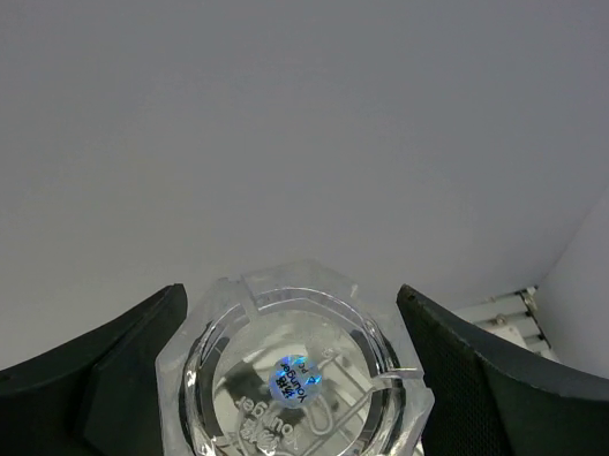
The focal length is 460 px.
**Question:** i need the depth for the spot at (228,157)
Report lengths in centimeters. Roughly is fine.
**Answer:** 29 cm

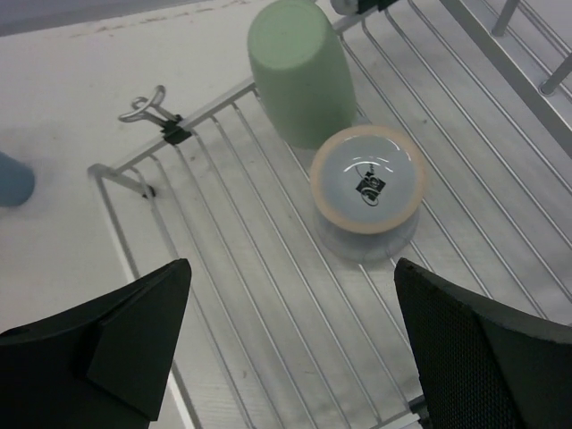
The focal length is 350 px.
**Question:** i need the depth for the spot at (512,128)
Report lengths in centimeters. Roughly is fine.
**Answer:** 33 cm

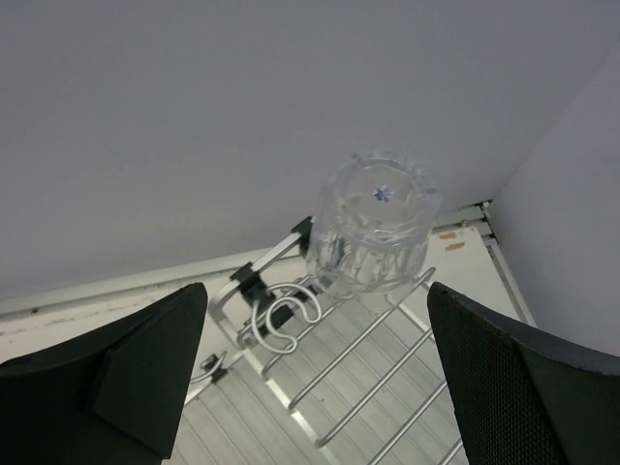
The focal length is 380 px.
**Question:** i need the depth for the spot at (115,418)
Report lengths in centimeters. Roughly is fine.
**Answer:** 8 cm

